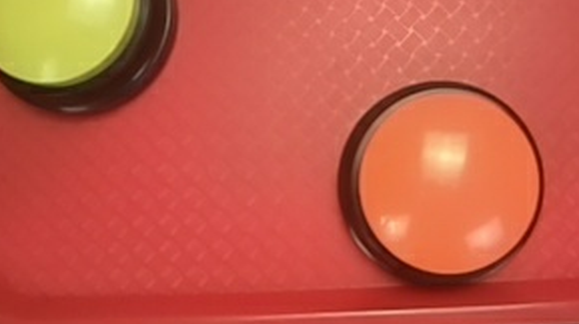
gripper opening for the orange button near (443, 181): 0.079 metres
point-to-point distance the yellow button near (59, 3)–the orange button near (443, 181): 0.166 metres
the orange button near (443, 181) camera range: 0.255 metres
